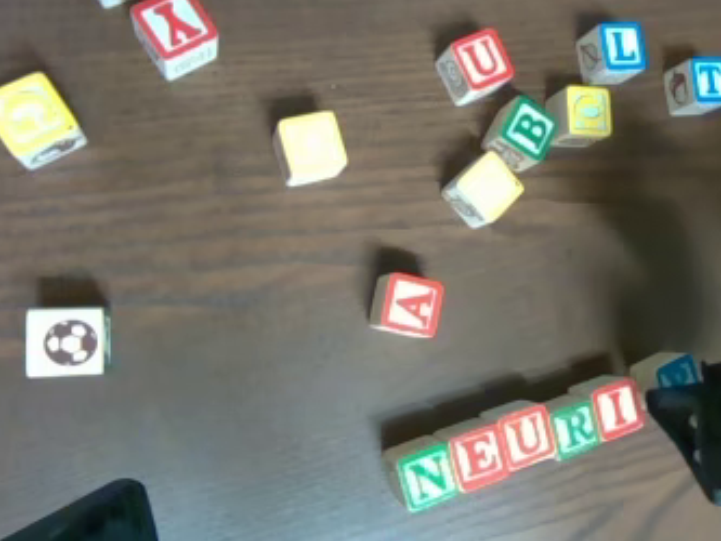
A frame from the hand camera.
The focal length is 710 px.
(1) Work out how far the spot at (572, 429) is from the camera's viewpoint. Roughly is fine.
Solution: 0.39 metres
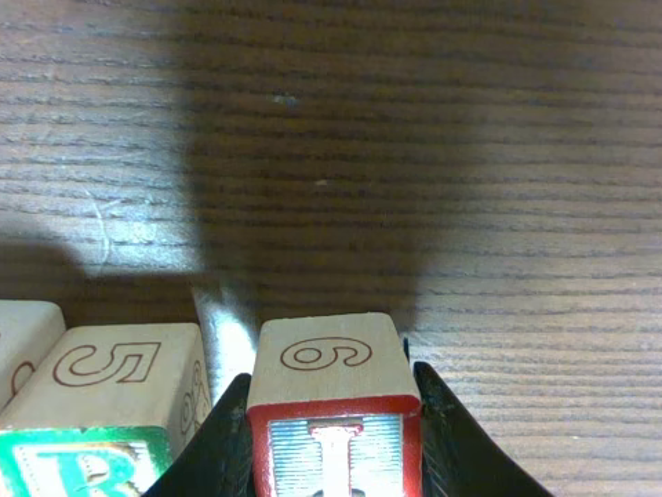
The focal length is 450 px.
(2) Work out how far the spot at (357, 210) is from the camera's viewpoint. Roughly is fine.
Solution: 0.09 metres
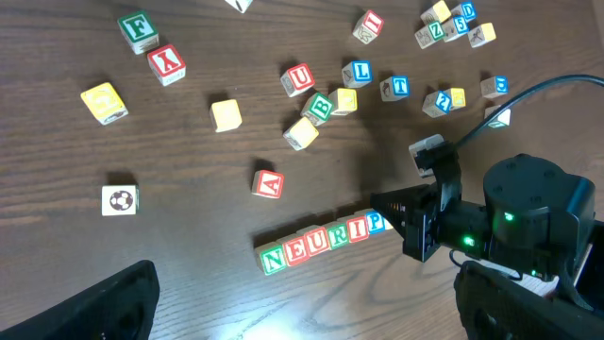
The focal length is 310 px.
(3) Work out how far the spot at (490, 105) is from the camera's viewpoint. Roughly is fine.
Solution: 0.58 metres
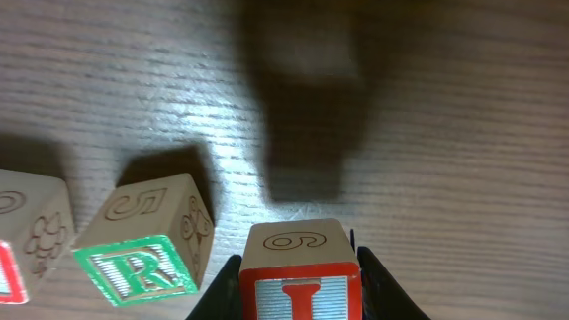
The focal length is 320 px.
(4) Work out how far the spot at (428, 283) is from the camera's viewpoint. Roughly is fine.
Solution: 0.15 metres
